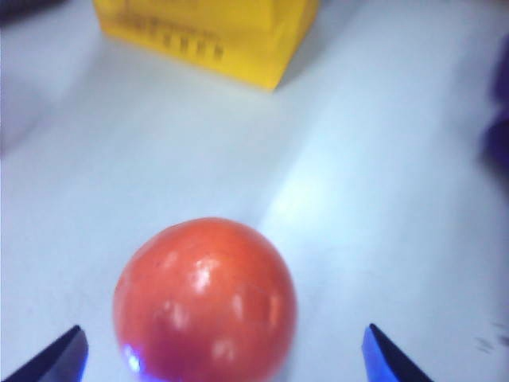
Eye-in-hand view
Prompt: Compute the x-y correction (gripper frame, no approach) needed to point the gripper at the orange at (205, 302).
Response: left: 0.5 inches; down: 1.1 inches

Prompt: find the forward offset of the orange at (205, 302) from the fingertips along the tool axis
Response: 1.3 inches

